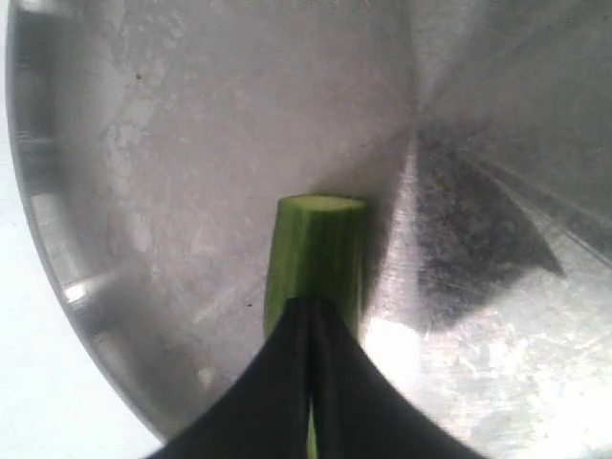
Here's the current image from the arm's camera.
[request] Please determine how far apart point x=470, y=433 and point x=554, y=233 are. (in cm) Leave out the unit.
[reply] 6.5
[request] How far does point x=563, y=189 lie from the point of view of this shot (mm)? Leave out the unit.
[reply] 128
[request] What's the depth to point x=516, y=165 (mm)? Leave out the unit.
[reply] 130
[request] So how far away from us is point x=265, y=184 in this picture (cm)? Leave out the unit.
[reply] 15.1
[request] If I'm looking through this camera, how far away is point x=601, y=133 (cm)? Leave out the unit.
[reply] 12.4
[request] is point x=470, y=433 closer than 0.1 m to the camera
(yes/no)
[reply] no
